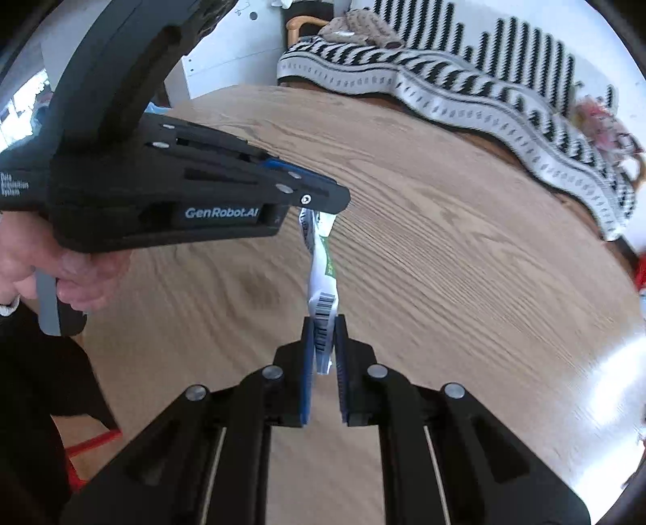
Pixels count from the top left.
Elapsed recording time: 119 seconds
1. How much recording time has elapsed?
The elapsed recording time is 119 seconds.
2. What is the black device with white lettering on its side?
It is a hand-held gripper labelled GenRobotAI.
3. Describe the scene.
Two black grippers hold a small white packet with a barcode between them above a round wooden table. A person's hand grips the handle of the device on the left. A black and white patterned textile lies on a seat in the background.
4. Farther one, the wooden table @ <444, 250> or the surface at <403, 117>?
the surface at <403, 117>
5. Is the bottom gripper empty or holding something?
Holding something
